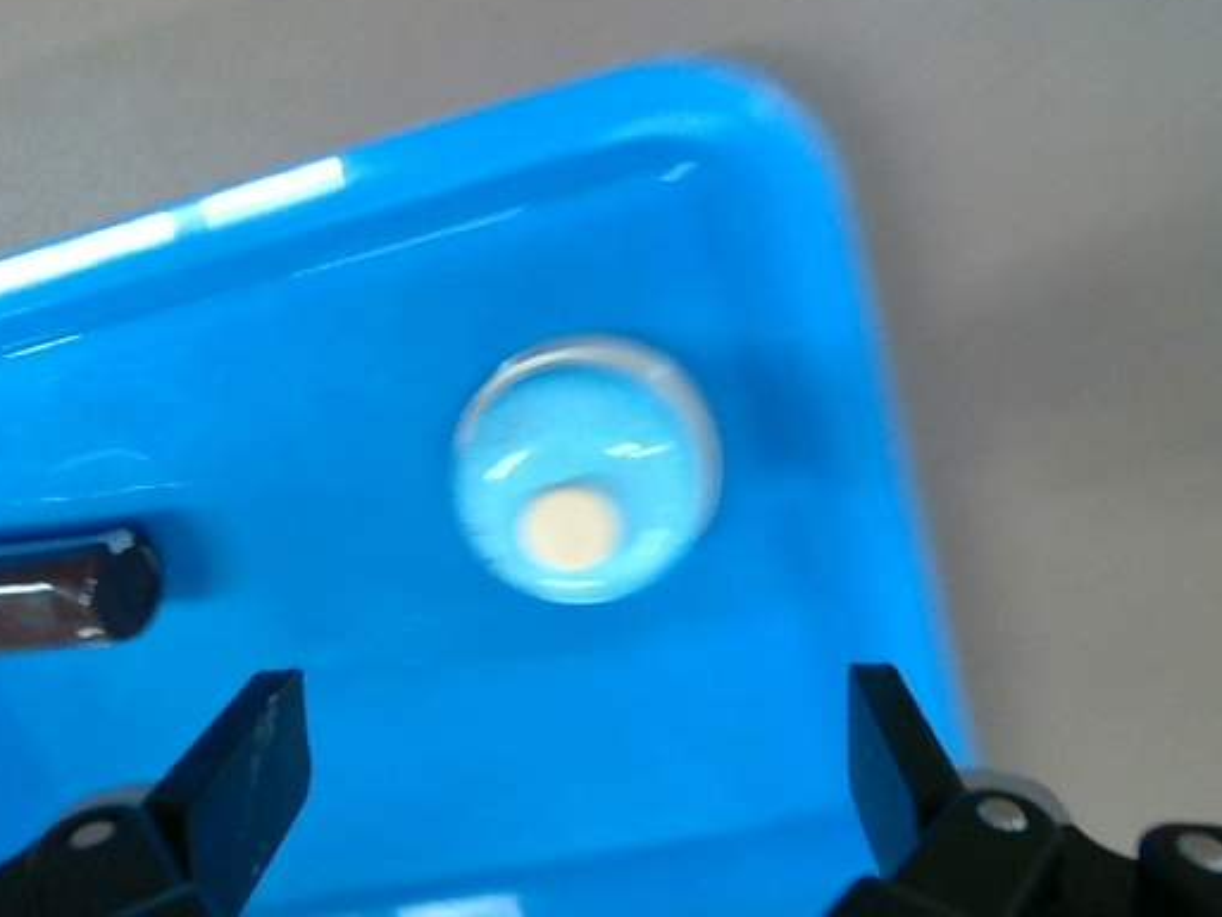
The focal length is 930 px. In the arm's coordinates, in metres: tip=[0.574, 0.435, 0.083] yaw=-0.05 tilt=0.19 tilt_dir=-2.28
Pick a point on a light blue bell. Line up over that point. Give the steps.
Light blue bell: at (584, 472)
Going straight down, the gripper lands at: (609, 563)
Error right in the picture ≈ -0.006 m
Error up in the picture ≈ 0.021 m
Picture right, in the arm's axes = (cos(yaw), sin(yaw)) = (cos(-0.05), sin(-0.05)) = (0.999, -0.050)
Picture up, in the arm's axes = (-sin(yaw), cos(yaw)) = (0.050, 0.999)
Move = error right × picture right + error up × picture up = -0.006 × (0.999, -0.050) + 0.021 × (0.050, 0.999) = (-0.005, 0.021) m
Goal = tip + move = (0.574, 0.435) + (-0.005, 0.021) = (0.569, 0.456) m
Distance to move = √((-0.005)² + 0.021²) = 0.022 m
Lined up already (within 0.02 m)? 0.022 ≥ 0.02, so no
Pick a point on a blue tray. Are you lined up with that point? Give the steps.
Blue tray: at (370, 275)
Going straight down, the gripper lands at: (609, 563)
Error right in the picture ≈ -0.066 m
Error up in the picture ≈ 0.058 m
Picture right, in the arm's axes = (cos(yaw), sin(yaw)) = (cos(-0.05), sin(-0.05)) = (0.999, -0.050)
Picture up, in the arm's axes = (-sin(yaw), cos(yaw)) = (0.050, 0.999)
Move = error right × picture right + error up × picture up = -0.066 × (0.999, -0.050) + 0.058 × (0.050, 0.999) = (-0.063, 0.061) m
Goal = tip + move = (0.574, 0.435) + (-0.063, 0.061) = (0.511, 0.496) m
Distance to move = √((-0.063)² + 0.061²) = 0.088 m
Lined up (within 0.02 m)? 0.088 ≥ 0.02, so no
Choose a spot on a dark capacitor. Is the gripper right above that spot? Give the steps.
Dark capacitor: at (25, 594)
Going straight down, the gripper lands at: (609, 563)
Error right in the picture ≈ -0.157 m
Error up in the picture ≈ -0.024 m
Picture right, in the arm's axes = (cos(yaw), sin(yaw)) = (cos(-0.05), sin(-0.05)) = (0.999, -0.050)
Picture up, in the arm's axes = (-sin(yaw), cos(yaw)) = (0.050, 0.999)
Move = error right × picture right + error up × picture up = -0.157 × (0.999, -0.050) + (-0.024) × (0.050, 0.999) = (-0.158, -0.016) m
Goal = tip + move = (0.574, 0.435) + (-0.158, -0.016) = (0.416, 0.419) m
Distance to move = √((-0.158)² + (-0.016)²) = 0.159 m
Lined up (within 0.02 m)? 0.159 ≥ 0.02, so no
